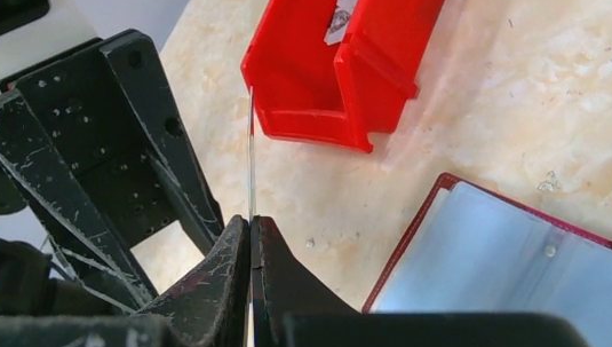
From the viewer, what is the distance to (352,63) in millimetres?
317

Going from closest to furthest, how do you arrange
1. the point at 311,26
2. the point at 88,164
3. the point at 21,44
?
1. the point at 21,44
2. the point at 88,164
3. the point at 311,26

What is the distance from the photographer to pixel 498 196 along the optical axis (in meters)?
0.286

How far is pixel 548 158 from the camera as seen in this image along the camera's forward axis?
11.00 inches

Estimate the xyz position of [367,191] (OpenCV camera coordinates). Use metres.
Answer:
(0.044, 0.013, 0.361)

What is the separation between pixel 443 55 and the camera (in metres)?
0.360

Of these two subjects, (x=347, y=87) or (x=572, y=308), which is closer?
(x=572, y=308)

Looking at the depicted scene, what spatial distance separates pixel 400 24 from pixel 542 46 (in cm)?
9.0

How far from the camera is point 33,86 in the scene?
194 millimetres

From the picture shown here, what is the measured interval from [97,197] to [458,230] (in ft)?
0.644

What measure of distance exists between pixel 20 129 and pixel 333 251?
23.0 centimetres

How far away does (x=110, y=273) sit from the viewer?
21.9cm

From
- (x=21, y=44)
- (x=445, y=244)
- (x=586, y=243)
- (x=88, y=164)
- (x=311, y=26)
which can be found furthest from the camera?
(x=311, y=26)

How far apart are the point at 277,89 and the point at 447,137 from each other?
0.149m

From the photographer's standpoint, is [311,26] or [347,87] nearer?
[347,87]

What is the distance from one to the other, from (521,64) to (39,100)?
10.74 inches

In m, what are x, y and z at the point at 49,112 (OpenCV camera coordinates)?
(-0.109, -0.026, 0.201)

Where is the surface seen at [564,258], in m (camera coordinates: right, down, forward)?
(0.123, 0.040, 0.247)

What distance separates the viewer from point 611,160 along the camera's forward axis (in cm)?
25.7

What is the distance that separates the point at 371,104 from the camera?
34.0cm

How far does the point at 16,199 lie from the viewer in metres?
0.313

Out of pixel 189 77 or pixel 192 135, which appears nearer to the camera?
pixel 192 135

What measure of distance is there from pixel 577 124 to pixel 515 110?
37mm
